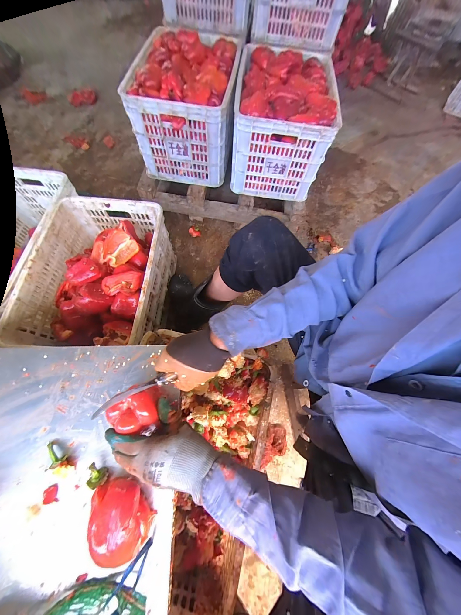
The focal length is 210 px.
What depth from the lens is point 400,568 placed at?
0.684 feet

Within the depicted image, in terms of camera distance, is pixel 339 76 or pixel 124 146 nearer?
pixel 124 146

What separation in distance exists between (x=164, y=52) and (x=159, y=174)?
0.393 meters

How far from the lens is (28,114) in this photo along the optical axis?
4.257 ft

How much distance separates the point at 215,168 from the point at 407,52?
7.021ft

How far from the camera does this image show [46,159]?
114.4cm

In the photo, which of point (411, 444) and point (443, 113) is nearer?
point (411, 444)

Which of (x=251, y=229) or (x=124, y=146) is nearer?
(x=251, y=229)

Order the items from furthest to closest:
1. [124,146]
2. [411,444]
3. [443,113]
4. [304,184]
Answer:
1. [443,113]
2. [124,146]
3. [304,184]
4. [411,444]

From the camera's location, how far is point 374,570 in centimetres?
21.8

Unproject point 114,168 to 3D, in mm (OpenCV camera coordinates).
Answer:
(-659, -792, 1197)

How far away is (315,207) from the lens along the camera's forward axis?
1157 millimetres

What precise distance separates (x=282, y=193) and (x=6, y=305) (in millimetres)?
1025

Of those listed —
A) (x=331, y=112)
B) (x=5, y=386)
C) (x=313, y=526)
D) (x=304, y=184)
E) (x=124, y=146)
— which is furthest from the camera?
(x=124, y=146)

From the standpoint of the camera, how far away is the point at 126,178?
3.820ft

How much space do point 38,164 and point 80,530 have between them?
1590 mm

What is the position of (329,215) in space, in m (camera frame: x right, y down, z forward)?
(0.538, -0.497, 1.141)

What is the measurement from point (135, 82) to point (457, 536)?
1.191 meters

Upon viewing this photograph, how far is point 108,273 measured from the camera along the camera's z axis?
27.09 inches

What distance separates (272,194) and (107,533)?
42.98 inches

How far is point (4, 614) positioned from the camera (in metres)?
0.305

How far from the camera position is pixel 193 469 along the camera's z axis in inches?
11.59

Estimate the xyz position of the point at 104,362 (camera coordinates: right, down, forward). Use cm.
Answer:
(-25.7, 11.3, 42.9)
